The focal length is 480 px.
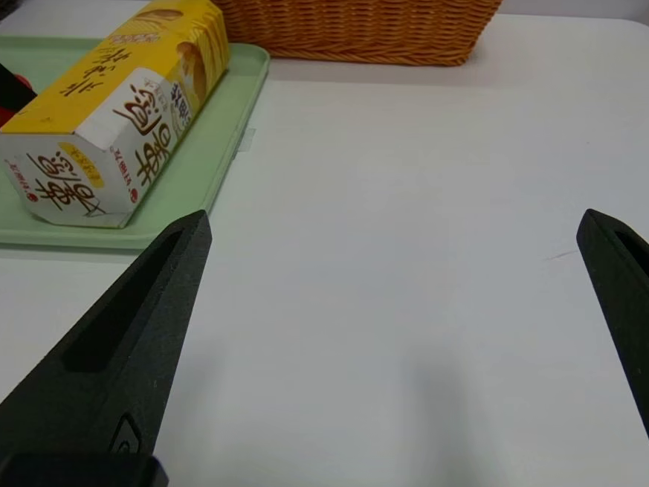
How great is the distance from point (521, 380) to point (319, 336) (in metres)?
0.09

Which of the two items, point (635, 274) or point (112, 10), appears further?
point (112, 10)

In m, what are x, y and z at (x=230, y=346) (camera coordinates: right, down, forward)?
(-0.042, 0.047, 0.220)

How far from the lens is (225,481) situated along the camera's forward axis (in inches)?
6.97

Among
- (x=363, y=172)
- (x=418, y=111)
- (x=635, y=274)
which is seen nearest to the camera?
(x=635, y=274)

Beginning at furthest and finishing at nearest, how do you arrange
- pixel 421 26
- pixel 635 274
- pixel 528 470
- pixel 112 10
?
1. pixel 112 10
2. pixel 421 26
3. pixel 528 470
4. pixel 635 274

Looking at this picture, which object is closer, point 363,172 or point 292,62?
point 363,172

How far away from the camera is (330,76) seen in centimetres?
42.8

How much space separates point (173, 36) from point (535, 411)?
0.31 meters

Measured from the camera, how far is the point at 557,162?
32.7 centimetres

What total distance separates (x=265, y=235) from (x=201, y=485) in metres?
0.14

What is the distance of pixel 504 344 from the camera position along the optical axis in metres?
0.22

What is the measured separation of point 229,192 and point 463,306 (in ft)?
0.52

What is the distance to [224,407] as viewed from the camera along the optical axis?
0.653 feet

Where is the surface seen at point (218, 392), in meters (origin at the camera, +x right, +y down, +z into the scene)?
(-0.044, 0.062, 0.204)

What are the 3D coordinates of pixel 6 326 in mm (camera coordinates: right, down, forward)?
(-148, 39, 232)

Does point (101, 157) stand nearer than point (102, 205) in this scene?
Yes

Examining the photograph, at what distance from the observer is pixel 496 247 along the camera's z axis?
10.43 inches

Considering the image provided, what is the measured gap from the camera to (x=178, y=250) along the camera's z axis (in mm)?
102

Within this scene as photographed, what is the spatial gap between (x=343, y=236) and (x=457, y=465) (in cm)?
13.5

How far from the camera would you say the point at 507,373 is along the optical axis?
0.21 metres

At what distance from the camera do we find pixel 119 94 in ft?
0.87

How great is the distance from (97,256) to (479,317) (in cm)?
20.2
